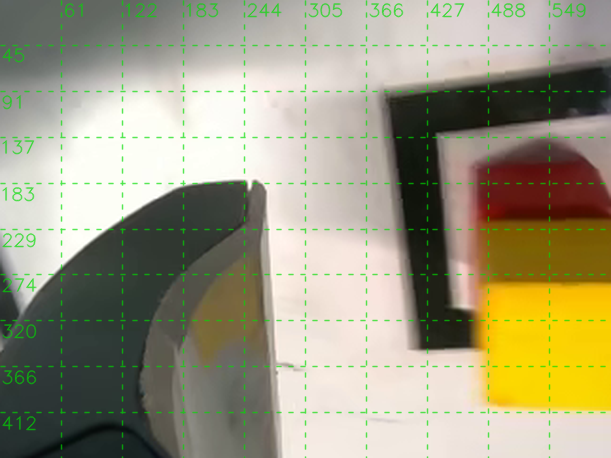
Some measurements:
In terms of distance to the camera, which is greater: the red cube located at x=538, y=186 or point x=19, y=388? The red cube located at x=538, y=186
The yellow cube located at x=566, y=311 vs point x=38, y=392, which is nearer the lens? Point x=38, y=392
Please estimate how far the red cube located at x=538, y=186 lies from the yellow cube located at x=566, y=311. 6 cm
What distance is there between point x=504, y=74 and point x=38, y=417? 21 cm
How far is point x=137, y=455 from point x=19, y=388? 2 cm
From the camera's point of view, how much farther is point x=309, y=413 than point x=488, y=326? 12 cm
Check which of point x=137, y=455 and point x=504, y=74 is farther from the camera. Point x=504, y=74
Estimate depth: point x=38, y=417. 7 cm
